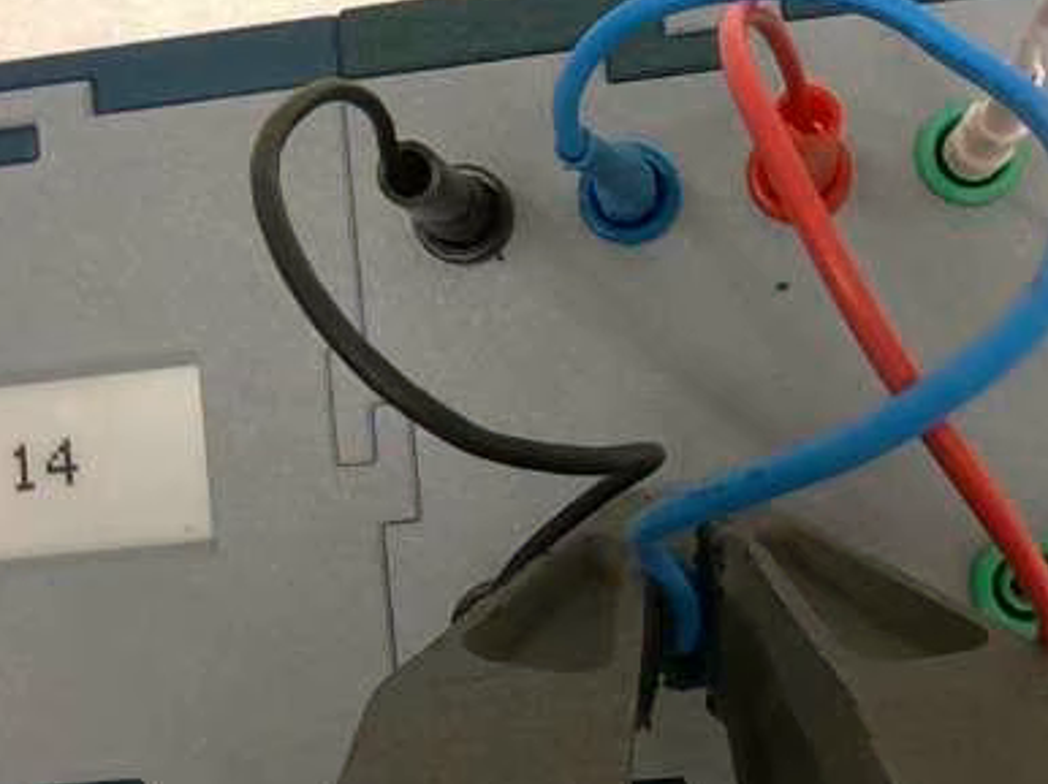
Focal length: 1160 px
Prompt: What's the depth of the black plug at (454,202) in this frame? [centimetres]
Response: 13.7 centimetres

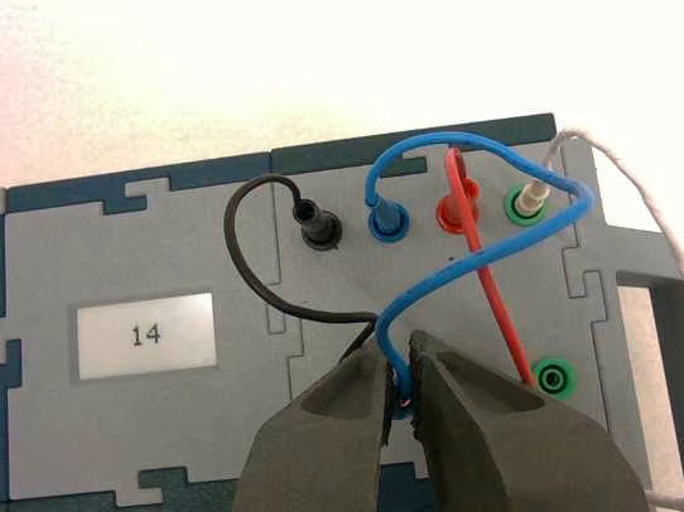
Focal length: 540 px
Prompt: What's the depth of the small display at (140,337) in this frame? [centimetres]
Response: 18.5 centimetres

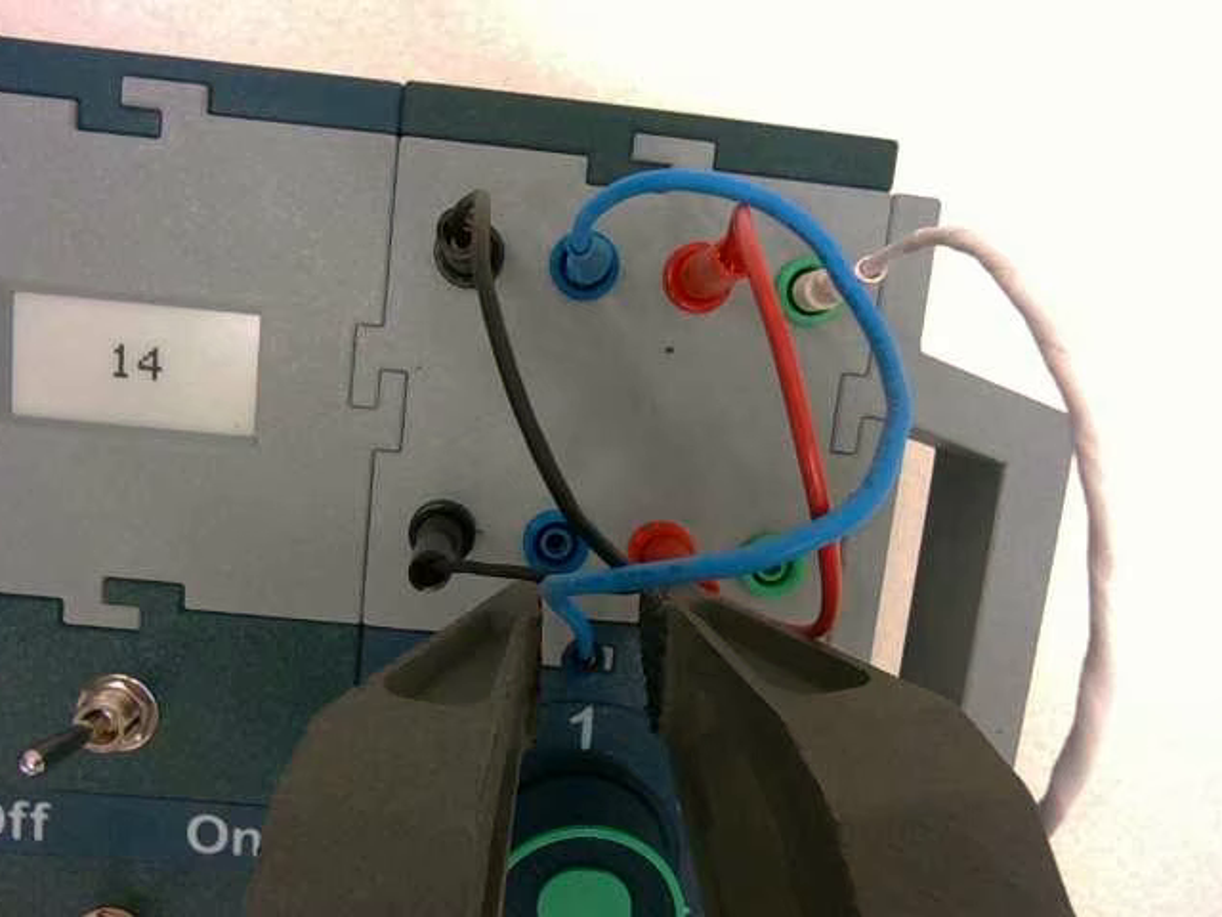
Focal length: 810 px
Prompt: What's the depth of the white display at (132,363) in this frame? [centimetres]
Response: 16.3 centimetres

